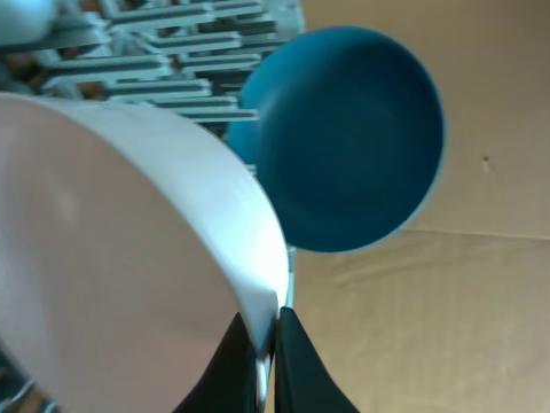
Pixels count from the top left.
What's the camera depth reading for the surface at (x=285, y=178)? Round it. 15 inches.
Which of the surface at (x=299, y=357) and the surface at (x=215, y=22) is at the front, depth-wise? The surface at (x=299, y=357).
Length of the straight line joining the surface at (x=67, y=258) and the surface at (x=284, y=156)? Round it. 11 inches.
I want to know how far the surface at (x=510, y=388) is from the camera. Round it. 23 inches.
